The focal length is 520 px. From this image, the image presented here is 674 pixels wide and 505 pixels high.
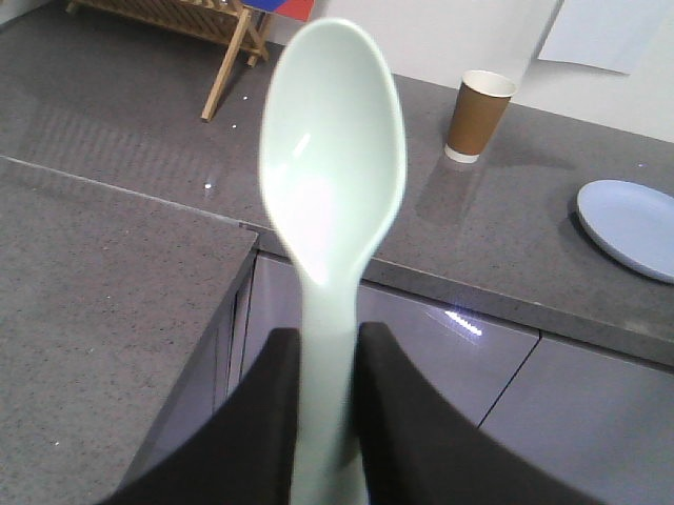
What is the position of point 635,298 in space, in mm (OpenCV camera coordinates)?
(405, 84, 686)

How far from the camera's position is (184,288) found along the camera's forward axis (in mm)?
577

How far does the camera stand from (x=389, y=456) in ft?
0.257

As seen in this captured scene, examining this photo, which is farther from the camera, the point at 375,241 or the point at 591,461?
the point at 591,461

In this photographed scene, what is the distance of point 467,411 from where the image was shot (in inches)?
32.53

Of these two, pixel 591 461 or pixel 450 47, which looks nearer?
pixel 591 461

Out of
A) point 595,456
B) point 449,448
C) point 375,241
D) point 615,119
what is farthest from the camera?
point 615,119

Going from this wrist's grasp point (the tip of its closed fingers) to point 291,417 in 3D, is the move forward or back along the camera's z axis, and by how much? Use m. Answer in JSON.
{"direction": "back", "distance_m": 0.027}

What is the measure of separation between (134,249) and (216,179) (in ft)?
0.559

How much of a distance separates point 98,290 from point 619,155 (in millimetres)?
940

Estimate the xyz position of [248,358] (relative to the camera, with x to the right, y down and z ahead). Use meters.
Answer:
(-0.131, 0.208, 0.871)

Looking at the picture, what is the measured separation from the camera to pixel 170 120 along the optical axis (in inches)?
32.55

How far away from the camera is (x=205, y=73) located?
0.968m

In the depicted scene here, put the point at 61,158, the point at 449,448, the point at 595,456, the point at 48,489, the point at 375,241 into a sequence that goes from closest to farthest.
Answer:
1. the point at 449,448
2. the point at 375,241
3. the point at 48,489
4. the point at 61,158
5. the point at 595,456

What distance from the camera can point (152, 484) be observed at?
0.063m

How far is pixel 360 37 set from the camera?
0.141m

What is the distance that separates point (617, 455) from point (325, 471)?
0.846m

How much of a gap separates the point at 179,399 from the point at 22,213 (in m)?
0.308

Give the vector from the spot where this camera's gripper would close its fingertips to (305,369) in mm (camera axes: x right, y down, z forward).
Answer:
(-5, 5, 12)

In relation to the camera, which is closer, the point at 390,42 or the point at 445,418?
the point at 445,418

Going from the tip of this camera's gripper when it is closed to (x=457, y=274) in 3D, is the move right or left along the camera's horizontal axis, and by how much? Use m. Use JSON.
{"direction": "right", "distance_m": 0.168}

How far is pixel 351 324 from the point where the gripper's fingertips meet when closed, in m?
0.015

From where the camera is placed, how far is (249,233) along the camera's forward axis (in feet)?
2.176

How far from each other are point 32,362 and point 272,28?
2.832 ft

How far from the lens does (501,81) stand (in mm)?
836

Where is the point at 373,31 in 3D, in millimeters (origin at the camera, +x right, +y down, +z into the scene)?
(95, -415, 1058)

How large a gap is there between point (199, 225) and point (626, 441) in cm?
69.2
